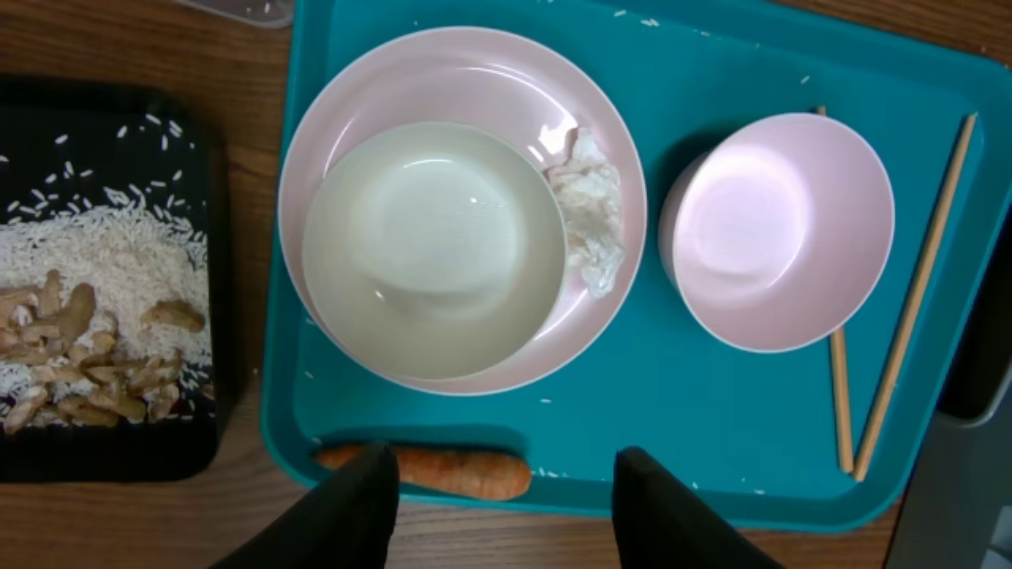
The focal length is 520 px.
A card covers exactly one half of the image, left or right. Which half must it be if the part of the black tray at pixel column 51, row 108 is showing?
right
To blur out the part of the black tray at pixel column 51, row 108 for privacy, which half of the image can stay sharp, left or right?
right
